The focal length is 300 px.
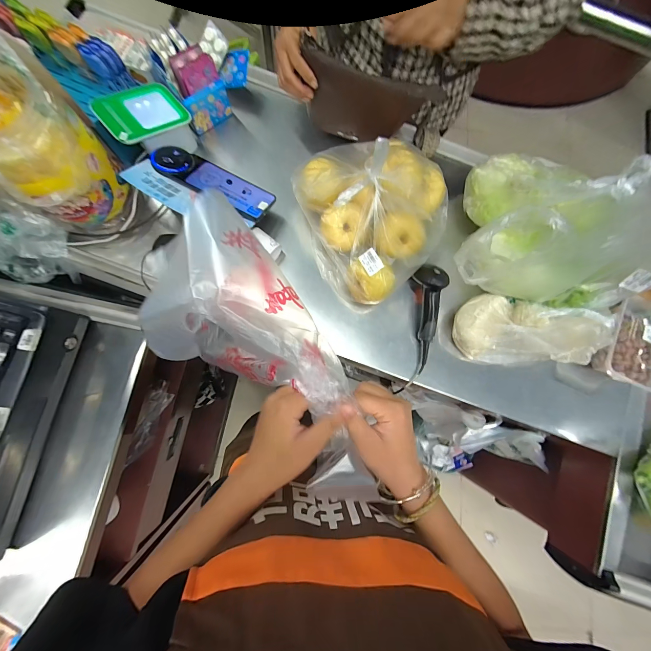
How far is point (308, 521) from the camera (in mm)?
283

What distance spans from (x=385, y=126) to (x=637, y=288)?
0.498 metres

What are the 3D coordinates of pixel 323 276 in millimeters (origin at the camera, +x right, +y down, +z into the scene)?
(-4, -100, 595)

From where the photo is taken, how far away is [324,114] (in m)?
0.585

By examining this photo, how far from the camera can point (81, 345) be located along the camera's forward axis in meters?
0.529

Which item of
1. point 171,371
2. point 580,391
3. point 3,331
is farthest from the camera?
point 171,371

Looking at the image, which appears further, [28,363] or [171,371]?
[171,371]

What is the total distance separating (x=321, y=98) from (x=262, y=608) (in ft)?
2.313

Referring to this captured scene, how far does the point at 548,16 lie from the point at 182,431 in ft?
3.858

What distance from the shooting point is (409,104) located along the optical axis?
51.9 cm

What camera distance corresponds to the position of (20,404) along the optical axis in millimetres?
433

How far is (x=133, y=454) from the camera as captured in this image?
2.192 ft

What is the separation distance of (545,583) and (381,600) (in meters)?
1.836

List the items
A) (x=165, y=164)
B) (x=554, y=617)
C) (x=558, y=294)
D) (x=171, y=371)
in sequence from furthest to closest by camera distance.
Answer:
(x=554, y=617)
(x=171, y=371)
(x=165, y=164)
(x=558, y=294)

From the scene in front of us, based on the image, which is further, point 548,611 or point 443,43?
point 548,611

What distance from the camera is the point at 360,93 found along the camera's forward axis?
0.517m

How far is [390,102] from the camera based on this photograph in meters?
0.515

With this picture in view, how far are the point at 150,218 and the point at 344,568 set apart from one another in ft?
2.159

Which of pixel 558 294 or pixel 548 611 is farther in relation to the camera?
pixel 548 611

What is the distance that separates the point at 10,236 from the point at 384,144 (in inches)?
25.27

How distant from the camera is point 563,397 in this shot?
0.609 metres

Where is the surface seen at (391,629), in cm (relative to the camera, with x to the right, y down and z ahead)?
(4.4, 20.4, 19.7)

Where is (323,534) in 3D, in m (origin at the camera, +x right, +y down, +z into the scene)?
(-0.002, 0.193, 0.273)
